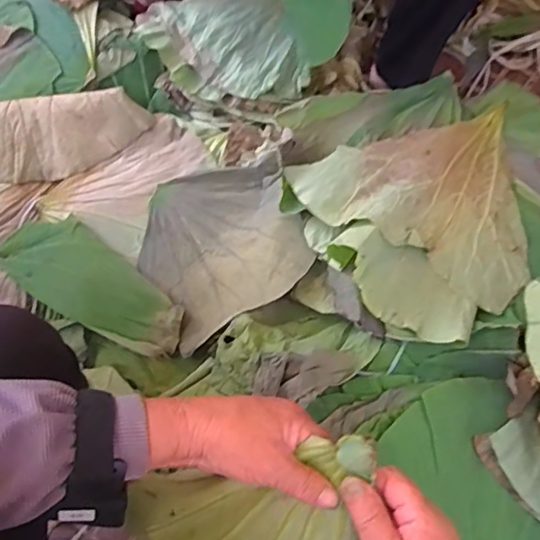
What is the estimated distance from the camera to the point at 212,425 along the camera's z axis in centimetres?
33.0

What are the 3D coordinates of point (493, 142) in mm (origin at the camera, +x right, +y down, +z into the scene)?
(296, -169, 782)

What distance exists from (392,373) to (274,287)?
180mm

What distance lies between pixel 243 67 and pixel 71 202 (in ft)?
1.121

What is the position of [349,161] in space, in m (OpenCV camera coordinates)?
(0.095, -0.131, 0.694)

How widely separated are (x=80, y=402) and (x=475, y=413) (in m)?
0.491

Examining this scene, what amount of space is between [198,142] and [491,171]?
0.419 meters

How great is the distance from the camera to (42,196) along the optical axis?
0.817 metres

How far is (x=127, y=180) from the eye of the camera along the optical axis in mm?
816

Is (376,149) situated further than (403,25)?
No

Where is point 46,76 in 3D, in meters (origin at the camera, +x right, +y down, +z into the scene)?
(-0.360, -0.309, 0.859)

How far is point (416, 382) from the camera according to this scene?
658mm

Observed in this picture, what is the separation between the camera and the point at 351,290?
658mm

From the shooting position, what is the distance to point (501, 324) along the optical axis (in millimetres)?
643

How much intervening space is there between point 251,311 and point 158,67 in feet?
1.599

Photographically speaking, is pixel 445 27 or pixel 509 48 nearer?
pixel 445 27

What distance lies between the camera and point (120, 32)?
90.7 centimetres

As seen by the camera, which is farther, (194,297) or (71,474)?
(194,297)

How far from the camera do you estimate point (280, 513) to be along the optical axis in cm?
35.1

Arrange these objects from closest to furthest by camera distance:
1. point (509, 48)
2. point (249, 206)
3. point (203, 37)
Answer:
point (249, 206)
point (203, 37)
point (509, 48)

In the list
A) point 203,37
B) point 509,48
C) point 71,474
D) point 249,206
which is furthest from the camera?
point 509,48

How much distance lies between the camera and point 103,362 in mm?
754

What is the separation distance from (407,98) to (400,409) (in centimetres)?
44.5
